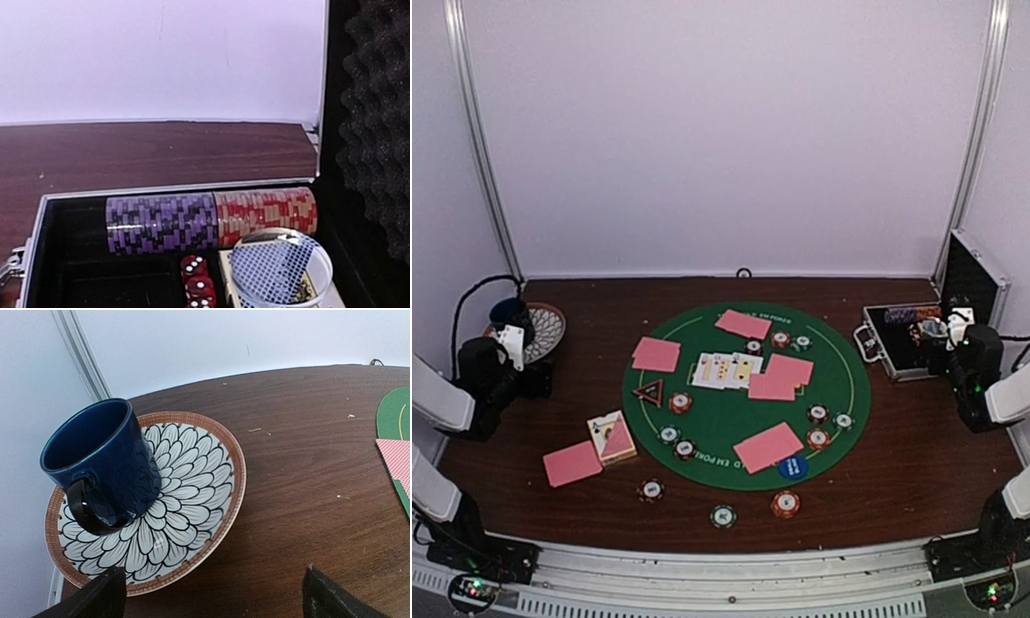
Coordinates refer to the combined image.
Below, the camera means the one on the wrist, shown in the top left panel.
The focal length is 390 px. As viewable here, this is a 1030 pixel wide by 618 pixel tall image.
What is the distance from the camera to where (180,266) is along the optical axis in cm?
23.2

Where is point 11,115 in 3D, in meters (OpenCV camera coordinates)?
(-0.239, -0.051, 0.437)

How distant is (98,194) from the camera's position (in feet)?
0.83

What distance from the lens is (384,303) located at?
0.19 m

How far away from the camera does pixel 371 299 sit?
193 mm

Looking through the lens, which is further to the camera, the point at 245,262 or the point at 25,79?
the point at 25,79

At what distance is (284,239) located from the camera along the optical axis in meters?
0.23

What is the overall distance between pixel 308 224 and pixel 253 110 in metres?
0.23

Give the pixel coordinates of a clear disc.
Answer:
[284,267]

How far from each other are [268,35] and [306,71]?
0.208 feet

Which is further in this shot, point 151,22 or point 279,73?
point 279,73

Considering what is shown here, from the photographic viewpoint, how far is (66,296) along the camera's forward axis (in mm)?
212

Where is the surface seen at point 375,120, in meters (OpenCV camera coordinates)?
(0.098, -0.021, 0.208)

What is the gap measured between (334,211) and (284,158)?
0.408 ft

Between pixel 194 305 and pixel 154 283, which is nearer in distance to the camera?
pixel 194 305

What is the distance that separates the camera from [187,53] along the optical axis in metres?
0.42

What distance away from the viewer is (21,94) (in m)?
0.42

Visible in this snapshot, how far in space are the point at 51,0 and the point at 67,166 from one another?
0.18m
